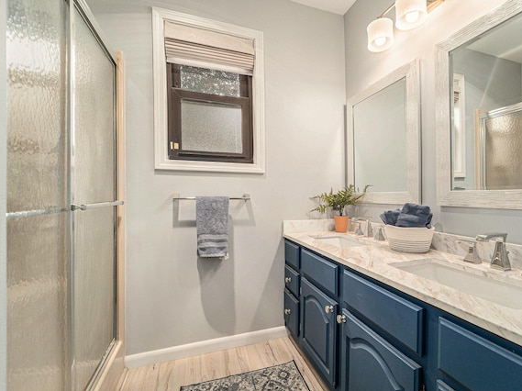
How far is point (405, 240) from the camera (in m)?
1.21
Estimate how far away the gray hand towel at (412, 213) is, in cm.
121.0
